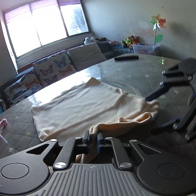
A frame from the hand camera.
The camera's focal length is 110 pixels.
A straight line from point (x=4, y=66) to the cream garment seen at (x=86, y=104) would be 197.4 cm long.
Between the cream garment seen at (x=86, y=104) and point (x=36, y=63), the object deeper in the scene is point (x=36, y=63).
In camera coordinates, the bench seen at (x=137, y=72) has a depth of 46.9 cm.
